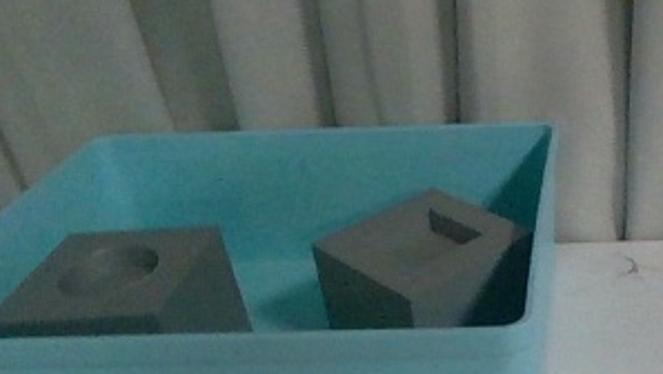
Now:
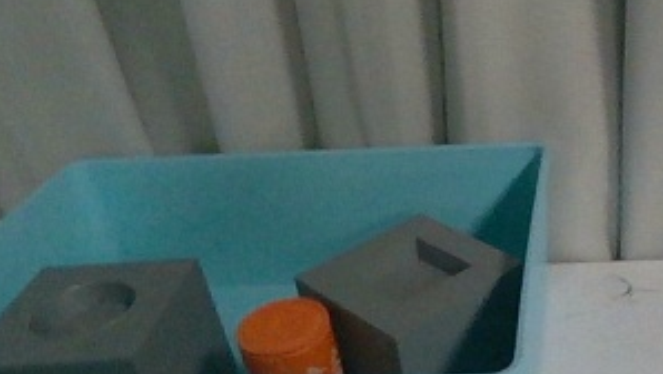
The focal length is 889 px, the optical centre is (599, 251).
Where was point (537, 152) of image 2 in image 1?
[546, 131]
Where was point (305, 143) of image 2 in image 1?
[323, 122]
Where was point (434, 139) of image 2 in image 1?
[447, 118]
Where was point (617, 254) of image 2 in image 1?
[622, 234]
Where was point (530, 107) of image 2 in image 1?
[540, 89]
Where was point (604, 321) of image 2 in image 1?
[609, 298]
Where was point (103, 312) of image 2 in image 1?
[128, 274]
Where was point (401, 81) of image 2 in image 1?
[416, 62]
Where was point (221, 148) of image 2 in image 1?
[241, 126]
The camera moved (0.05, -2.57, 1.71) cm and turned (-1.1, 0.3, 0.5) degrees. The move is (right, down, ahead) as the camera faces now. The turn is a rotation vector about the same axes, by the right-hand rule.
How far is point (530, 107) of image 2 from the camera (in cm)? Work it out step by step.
Same point in image 1: (540, 89)
Lens distortion: small
Corrected for the turn = (540, 89) rotated by (1.1, -0.3, -0.5) degrees = (534, 72)
Disparity in y = 72 - 107 = -35 px
Pixels from centre = 72 - 251 = -179 px
Depth = (focal length · move down - pixels from centre · move ahead) / disparity = (889 · (-2.57) - (-179) · 1.71) / (-35) = (-2284.73 - (-306.09)) / (-35) = -1978.64 / (-35) = 56.5 cm
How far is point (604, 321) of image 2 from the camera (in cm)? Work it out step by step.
Same point in image 1: (609, 298)
Lens distortion: small
Corrected for the turn = (609, 298) rotated by (1.1, -0.3, -0.5) degrees = (605, 281)
Disparity in y = 281 - 321 = -40 px
Pixels from centre = 281 - 251 = 30 px
Depth = (focal length · move down - pixels from centre · move ahead) / disparity = (889 · (-2.57) - 30 · 1.71) / (-40) = (-2284.73 - 51.3) / (-40) = -2336.03 / (-40) = 58.4 cm
